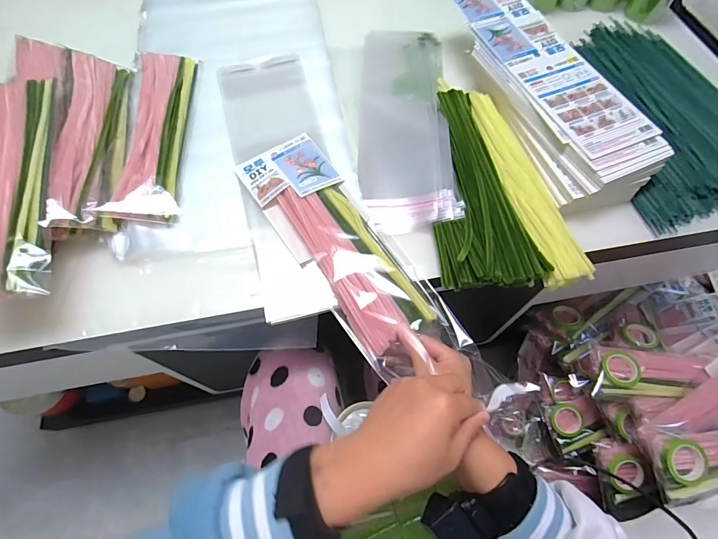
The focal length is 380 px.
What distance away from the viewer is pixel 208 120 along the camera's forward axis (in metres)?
0.552

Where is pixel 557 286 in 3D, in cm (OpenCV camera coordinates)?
(22.7, 1.9, 42.9)

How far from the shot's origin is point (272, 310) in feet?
1.404

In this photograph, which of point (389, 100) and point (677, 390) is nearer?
point (389, 100)

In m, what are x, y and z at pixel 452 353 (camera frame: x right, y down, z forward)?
(0.094, 0.084, 0.374)

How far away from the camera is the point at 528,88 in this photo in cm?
50.0

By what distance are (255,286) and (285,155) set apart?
182 mm

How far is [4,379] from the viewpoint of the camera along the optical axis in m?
0.899

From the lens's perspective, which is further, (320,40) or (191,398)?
(191,398)

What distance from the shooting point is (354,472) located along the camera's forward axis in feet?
0.804

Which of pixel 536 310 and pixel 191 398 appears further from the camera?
pixel 191 398

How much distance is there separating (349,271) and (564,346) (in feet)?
1.697

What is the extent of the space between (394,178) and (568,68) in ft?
0.970

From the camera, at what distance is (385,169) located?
507 millimetres

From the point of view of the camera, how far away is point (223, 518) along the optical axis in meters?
0.232

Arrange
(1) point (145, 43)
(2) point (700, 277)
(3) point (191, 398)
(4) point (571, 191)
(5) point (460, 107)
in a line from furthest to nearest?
(2) point (700, 277) → (3) point (191, 398) → (1) point (145, 43) → (5) point (460, 107) → (4) point (571, 191)

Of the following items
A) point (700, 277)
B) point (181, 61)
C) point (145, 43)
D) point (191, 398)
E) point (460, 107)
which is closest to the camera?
point (460, 107)

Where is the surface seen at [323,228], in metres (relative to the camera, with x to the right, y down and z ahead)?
(-0.041, -0.049, 0.442)

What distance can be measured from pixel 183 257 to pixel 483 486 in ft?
1.311

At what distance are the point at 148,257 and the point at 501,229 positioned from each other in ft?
1.394

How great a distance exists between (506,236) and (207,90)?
495mm

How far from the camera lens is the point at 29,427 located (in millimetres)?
881

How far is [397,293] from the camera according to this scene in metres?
0.398
